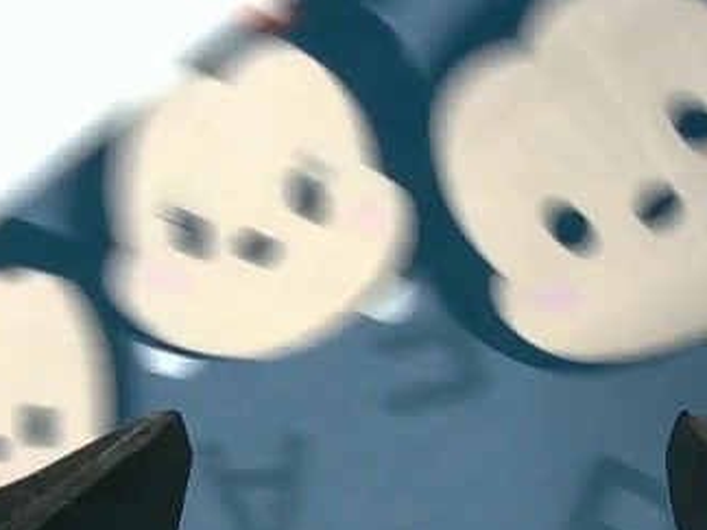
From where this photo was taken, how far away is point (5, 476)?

0.392 m

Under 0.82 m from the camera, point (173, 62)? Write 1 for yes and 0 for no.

1

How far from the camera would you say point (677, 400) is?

0.286 m

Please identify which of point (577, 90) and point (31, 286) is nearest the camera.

point (577, 90)

